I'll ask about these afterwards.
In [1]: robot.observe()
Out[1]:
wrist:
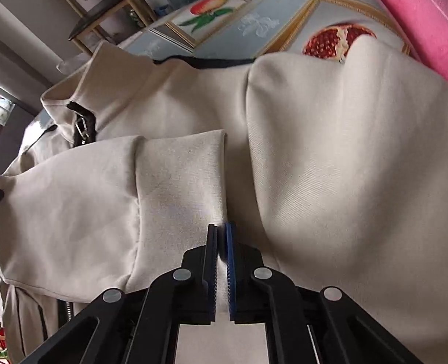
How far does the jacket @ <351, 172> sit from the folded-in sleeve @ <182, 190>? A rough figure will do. 0.10 m.
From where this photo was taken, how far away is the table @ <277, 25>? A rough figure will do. 0.18 m.
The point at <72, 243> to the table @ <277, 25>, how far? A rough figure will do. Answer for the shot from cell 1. 0.28 m.
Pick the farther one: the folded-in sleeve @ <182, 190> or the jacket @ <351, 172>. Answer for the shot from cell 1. The folded-in sleeve.
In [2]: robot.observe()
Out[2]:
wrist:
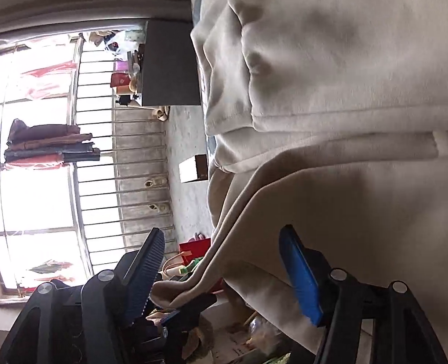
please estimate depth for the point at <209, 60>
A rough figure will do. 0.20 m.
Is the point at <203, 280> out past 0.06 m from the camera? Yes.
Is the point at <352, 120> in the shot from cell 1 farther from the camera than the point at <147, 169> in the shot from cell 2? No.
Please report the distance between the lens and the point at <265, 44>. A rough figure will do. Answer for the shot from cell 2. 0.12 m.
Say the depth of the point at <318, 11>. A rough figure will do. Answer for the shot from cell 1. 0.16 m.
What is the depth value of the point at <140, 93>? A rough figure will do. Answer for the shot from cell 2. 1.27 m.
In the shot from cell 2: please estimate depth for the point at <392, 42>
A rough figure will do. 0.06 m.
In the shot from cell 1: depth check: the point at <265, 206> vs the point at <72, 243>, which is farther The point at <72, 243>.
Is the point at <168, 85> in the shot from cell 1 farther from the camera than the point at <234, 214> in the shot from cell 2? Yes.
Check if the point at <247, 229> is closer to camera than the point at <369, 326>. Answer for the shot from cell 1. No.
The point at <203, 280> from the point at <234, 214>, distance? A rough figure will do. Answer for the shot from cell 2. 0.05 m.
